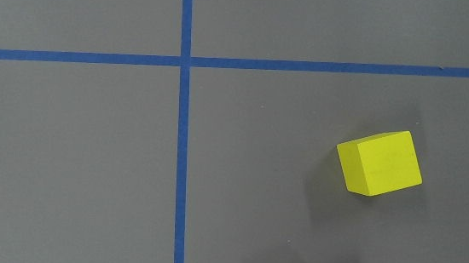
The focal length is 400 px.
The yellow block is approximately 65 millimetres in width.
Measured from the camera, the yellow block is 354 millimetres away.
